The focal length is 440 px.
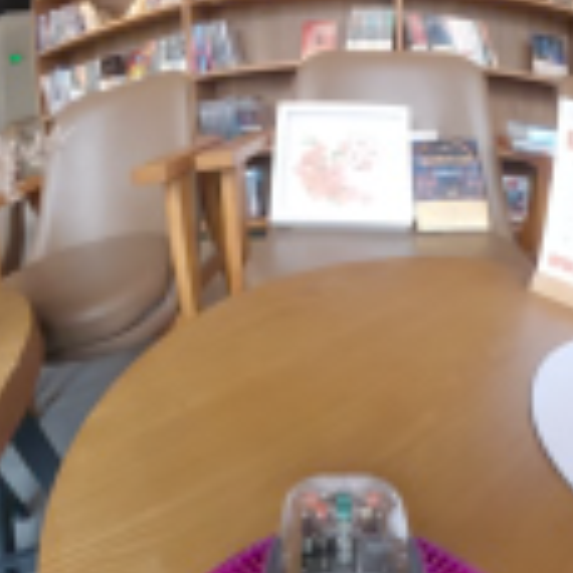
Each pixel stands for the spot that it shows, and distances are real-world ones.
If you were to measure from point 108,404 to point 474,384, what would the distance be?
0.986ft

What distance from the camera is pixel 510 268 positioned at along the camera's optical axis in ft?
1.615

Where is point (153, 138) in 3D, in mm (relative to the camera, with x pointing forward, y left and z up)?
(1050, 345, 391)

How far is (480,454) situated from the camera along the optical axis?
253 mm

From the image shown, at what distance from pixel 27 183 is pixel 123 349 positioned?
0.739m

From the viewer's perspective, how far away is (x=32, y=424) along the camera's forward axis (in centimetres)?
53.6

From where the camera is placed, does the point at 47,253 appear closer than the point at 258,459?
No

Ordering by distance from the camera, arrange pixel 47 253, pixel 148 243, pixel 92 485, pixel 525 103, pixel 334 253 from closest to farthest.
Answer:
pixel 92 485, pixel 334 253, pixel 148 243, pixel 47 253, pixel 525 103

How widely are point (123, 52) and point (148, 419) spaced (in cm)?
220.4

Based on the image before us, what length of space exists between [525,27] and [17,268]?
7.702ft

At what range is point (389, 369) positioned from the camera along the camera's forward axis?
1.129 ft

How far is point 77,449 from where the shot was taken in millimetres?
294

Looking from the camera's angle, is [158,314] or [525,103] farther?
[525,103]

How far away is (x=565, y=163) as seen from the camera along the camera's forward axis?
37.4 centimetres

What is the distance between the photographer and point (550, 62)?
1.577 meters

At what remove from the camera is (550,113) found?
5.947 feet

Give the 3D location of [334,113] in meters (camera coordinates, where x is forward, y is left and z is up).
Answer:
(0.941, -0.094, 0.398)

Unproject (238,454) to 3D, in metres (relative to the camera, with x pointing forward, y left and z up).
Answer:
(0.279, 0.034, -0.110)

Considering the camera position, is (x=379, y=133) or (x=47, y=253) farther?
(x=47, y=253)

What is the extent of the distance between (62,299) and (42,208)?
470 millimetres

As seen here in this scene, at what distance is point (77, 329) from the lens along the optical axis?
724 millimetres

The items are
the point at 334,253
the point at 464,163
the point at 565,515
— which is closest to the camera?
the point at 565,515

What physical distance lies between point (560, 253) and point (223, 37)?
1785mm
